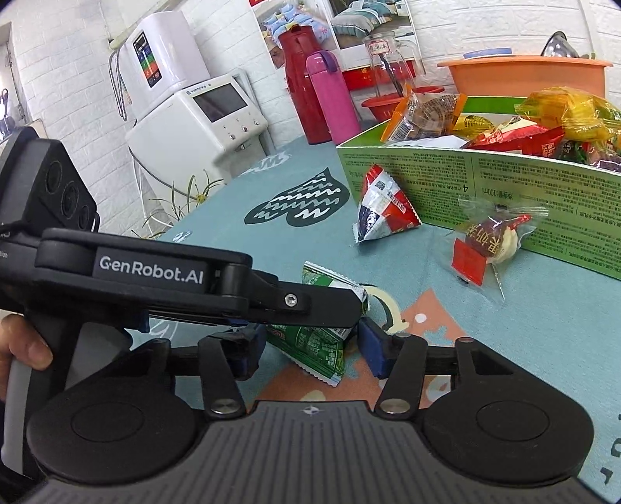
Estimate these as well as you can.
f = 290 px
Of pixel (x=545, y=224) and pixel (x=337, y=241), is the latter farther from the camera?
Yes

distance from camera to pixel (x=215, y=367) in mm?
72

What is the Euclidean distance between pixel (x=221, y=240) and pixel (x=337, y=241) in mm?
171

